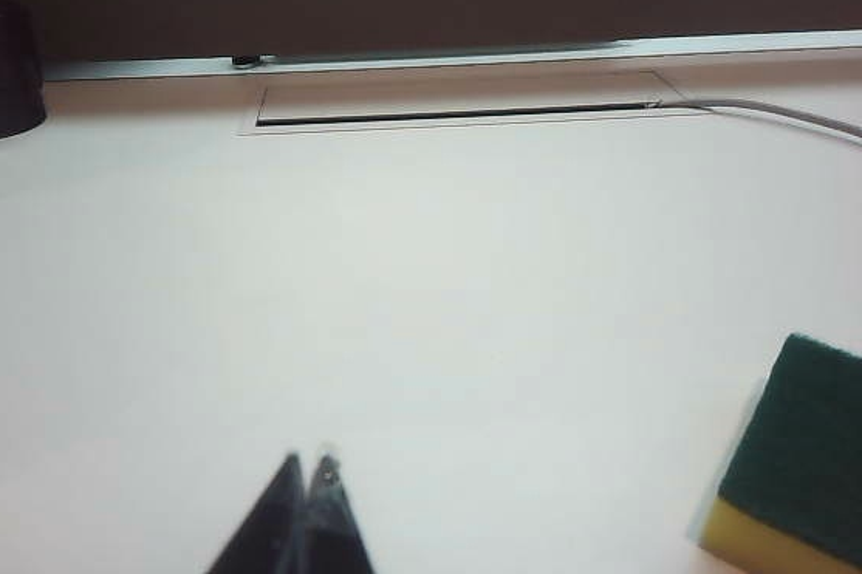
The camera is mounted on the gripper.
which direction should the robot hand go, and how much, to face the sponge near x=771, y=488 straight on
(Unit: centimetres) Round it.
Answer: right: 14, down: 12
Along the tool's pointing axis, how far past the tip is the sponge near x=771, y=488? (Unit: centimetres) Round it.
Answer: 10
